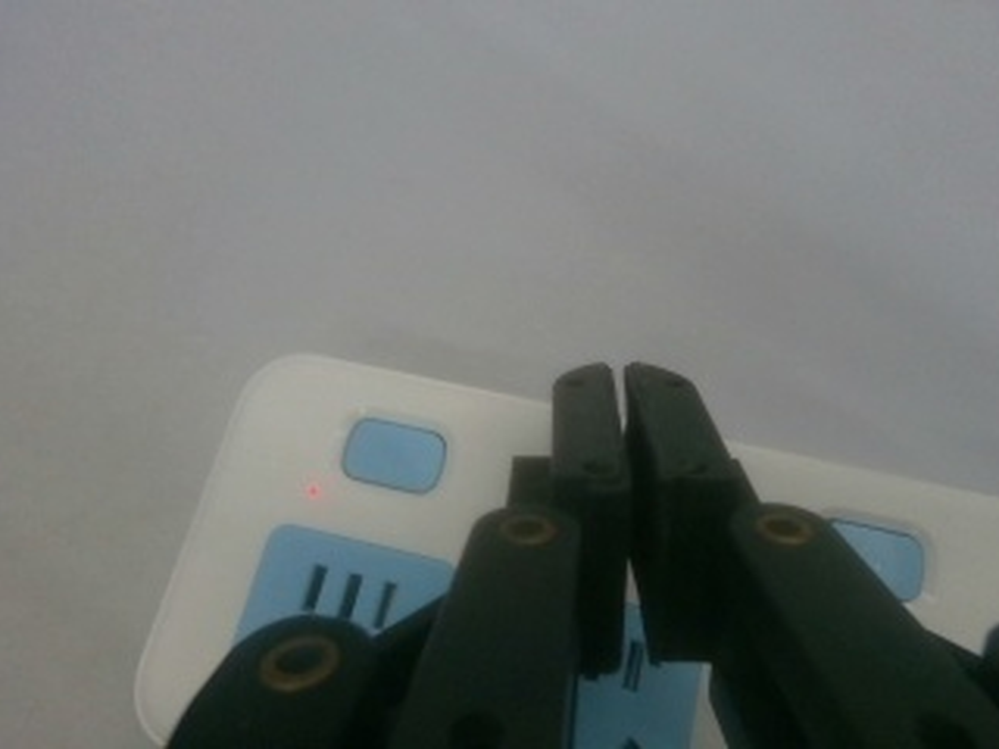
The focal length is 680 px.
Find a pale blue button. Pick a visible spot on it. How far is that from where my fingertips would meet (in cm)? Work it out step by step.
Where the fingertips would meet: at (610, 426), depth ≈ 11.2 cm
Pale blue button: at (394, 457), depth ≈ 12.0 cm
Ahead = object depth − fingertip depth = 12.0 − 11.2 = 0.8 cm
Right of the fingertips ≈ -3.8 cm
Down from the fingertips ≈ 0.6 cm
Straight-line distance = √(ahead² + right² + down²) = √(0.8² + (-3.8)² + 0.6²) = 3.9 cm
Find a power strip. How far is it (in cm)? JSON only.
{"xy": [285, 413], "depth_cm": 12.4}
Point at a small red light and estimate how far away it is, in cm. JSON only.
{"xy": [313, 491], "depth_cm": 11.9}
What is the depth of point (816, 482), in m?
0.12
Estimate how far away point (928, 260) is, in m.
0.16
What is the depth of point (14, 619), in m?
0.14
